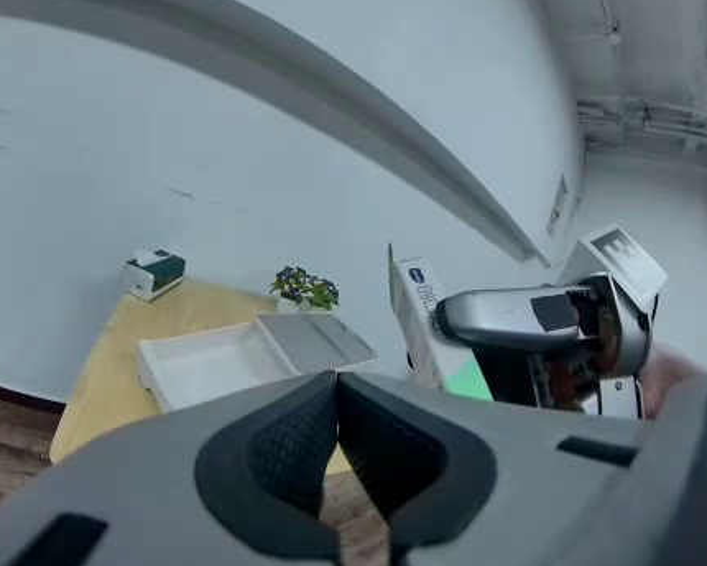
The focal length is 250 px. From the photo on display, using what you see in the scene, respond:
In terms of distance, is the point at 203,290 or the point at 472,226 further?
the point at 472,226

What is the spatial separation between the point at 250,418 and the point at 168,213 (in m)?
0.742

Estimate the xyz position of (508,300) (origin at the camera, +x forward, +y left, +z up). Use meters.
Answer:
(0.117, -0.079, -0.010)

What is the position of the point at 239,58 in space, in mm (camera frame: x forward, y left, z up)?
(489, 314, 630)

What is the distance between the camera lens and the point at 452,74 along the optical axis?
0.742 m

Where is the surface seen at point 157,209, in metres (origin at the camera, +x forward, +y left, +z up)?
(0.551, 0.548, 0.195)

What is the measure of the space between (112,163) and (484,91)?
4.703 ft

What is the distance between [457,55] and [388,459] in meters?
1.222

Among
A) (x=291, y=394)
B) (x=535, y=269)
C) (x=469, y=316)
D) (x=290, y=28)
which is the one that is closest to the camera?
(x=291, y=394)

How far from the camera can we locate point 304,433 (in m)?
0.084

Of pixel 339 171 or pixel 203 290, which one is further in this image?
pixel 339 171

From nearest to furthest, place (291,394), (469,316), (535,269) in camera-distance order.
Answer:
1. (291,394)
2. (469,316)
3. (535,269)

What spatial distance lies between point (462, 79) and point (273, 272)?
107.7 centimetres

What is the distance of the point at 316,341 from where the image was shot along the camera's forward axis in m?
0.533

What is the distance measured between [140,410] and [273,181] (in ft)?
2.221

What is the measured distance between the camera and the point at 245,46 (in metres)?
0.480

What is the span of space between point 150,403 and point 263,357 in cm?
22.3

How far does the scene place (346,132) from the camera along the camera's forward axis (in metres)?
0.769

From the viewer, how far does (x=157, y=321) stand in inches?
17.25

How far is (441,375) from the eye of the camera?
11.4 centimetres

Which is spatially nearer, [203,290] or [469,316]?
[469,316]

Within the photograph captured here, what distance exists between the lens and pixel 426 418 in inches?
2.87

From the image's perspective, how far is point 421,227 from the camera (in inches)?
46.43
